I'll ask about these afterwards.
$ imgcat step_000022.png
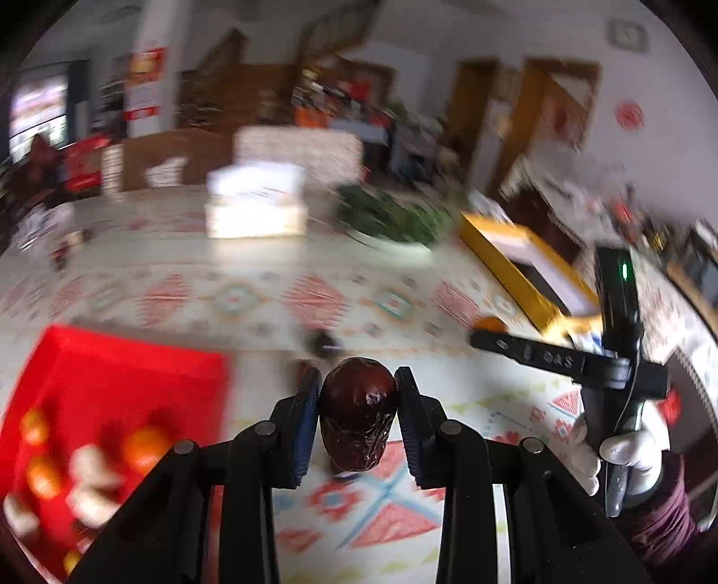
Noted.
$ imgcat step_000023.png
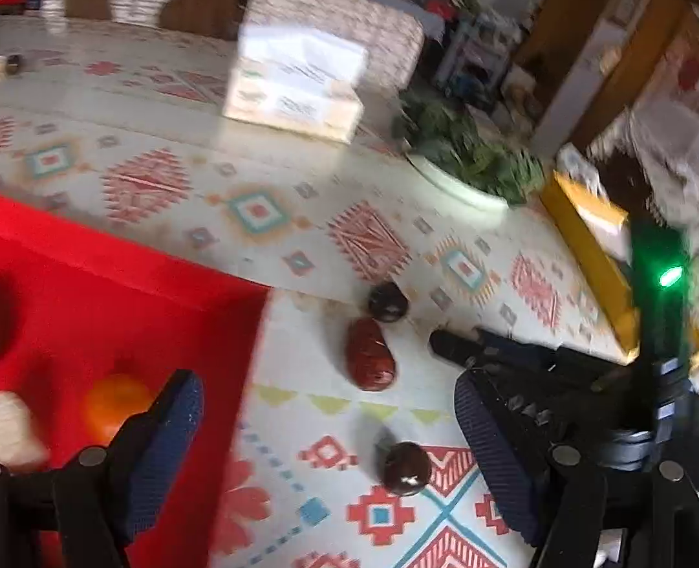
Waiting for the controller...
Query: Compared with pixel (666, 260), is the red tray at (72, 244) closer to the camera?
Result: no
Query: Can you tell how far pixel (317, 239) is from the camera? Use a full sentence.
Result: Pixel (317, 239) is at a depth of 29.9 centimetres.
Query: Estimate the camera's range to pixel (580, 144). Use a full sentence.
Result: The depth of pixel (580, 144) is 239.3 centimetres.
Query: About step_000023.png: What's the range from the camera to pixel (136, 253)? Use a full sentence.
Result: The camera is separated from pixel (136, 253) by 18.8 centimetres.
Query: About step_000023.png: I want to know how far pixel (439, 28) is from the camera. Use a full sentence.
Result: Pixel (439, 28) appears at a camera distance of 237.6 centimetres.
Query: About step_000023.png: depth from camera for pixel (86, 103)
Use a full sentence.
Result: Pixel (86, 103) appears at a camera distance of 30.9 centimetres.
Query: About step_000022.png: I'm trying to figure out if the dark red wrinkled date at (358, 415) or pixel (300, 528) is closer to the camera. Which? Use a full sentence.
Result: Looking at the dark red wrinkled date at (358, 415) and pixel (300, 528), the camera sits closer to the dark red wrinkled date at (358, 415).
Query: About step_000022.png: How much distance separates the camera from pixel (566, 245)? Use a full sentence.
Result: The distance from the camera to pixel (566, 245) comes out to 119.5 centimetres.
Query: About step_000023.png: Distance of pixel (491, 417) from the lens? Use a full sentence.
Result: The z-distance from the camera to pixel (491, 417) is 9.0 centimetres.
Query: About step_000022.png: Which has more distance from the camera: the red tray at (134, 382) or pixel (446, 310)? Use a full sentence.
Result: Seen from the camera, of pixel (446, 310) and the red tray at (134, 382) the further one is pixel (446, 310).
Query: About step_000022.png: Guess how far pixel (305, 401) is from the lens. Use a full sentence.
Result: The distance from the camera to pixel (305, 401) comes out to 9.2 centimetres.
